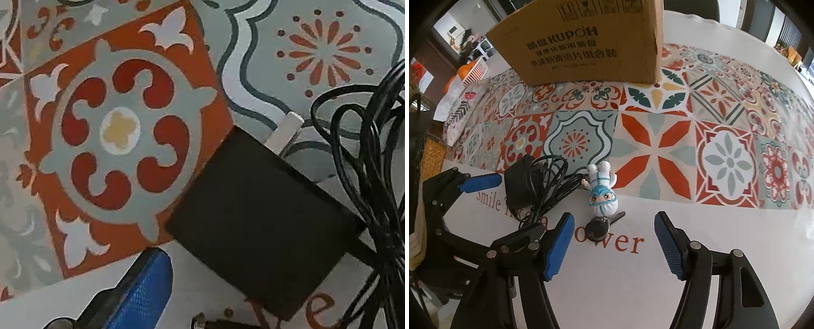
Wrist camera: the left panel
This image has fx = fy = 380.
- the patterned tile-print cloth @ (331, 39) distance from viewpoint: 0.144 m
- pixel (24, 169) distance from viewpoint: 0.162 m
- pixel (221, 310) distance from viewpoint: 0.135 m
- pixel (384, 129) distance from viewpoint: 0.132 m
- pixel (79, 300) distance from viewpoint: 0.146 m
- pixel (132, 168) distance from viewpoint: 0.151 m
